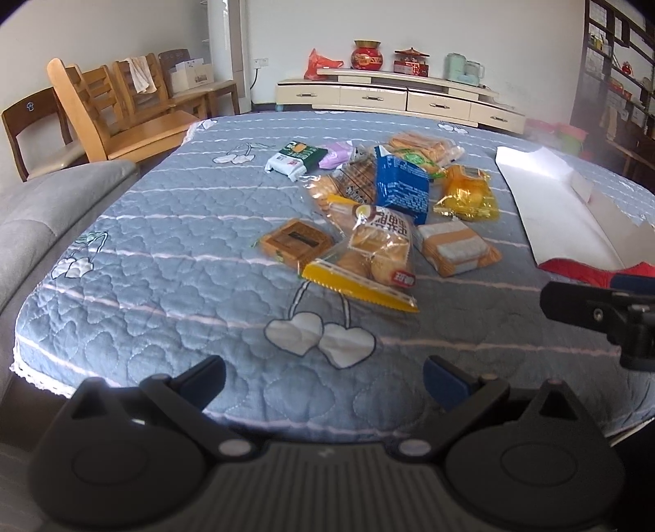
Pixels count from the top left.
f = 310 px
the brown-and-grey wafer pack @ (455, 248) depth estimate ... 22.7 cm.
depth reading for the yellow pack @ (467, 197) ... 26.8 cm.
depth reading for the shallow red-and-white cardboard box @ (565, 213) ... 31.4 cm.
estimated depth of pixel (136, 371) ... 16.2 cm.
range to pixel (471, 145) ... 47.5 cm.
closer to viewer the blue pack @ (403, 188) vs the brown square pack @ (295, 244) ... The brown square pack.
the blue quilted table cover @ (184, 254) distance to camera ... 24.7 cm.
